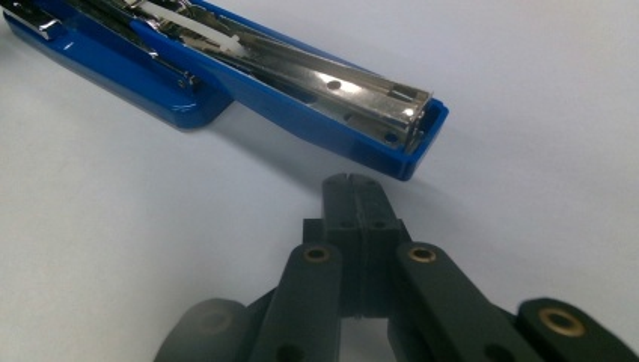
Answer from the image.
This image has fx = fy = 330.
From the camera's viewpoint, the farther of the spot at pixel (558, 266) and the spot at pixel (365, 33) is the spot at pixel (365, 33).
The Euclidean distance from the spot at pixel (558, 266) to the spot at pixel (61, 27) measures 221 millimetres.
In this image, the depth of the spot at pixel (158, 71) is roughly 132 millimetres.
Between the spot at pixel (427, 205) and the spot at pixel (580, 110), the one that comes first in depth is the spot at pixel (427, 205).
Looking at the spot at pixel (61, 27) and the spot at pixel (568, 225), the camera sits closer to the spot at pixel (568, 225).
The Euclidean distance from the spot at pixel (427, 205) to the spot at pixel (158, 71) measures 117 millimetres.
